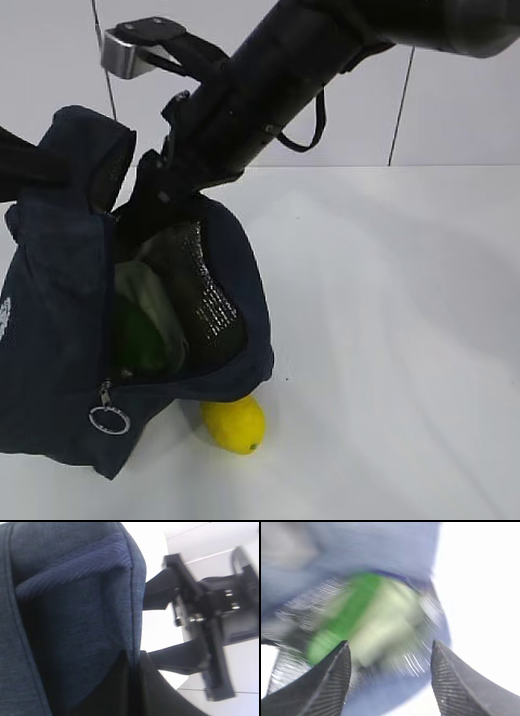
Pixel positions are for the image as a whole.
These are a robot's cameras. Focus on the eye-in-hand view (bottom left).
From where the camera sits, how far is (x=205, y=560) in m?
1.137

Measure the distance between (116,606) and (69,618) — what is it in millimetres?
28

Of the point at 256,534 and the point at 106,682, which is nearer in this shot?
the point at 106,682

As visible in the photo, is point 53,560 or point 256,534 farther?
point 256,534

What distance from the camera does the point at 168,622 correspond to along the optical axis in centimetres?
68.9

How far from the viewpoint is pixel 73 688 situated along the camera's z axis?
0.381 ft

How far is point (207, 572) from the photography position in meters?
1.130

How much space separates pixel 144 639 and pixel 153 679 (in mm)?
455

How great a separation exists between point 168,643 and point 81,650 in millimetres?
570

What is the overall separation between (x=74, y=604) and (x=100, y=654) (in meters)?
0.032

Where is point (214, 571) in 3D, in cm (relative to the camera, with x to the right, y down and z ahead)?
(46.8, -22.7, 110.6)

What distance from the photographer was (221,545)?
0.987 meters

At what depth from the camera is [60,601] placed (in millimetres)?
110

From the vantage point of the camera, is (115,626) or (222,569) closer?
(115,626)

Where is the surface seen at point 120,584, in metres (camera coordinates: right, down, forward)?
(-0.004, -0.014, 0.102)

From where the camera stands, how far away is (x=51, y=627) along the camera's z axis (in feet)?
0.373

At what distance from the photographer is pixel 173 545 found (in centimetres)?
93.9
